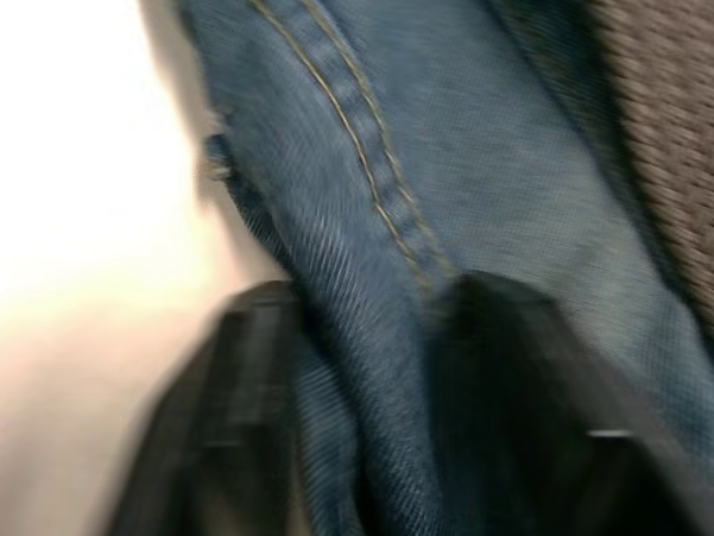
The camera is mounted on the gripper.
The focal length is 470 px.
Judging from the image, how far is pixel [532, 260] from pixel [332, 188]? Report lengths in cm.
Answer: 5.4 cm.
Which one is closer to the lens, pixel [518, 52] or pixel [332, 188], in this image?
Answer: Pixel [332, 188].
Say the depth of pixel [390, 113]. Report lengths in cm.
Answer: 10.7 cm.
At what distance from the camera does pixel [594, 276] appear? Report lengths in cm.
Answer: 11.2 cm.
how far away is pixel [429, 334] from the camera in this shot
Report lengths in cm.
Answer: 9.8 cm.
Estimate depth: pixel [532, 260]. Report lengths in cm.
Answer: 11.3 cm.
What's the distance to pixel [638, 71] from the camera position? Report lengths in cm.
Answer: 11.0 cm.
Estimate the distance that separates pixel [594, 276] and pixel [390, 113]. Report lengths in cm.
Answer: 6.2 cm.
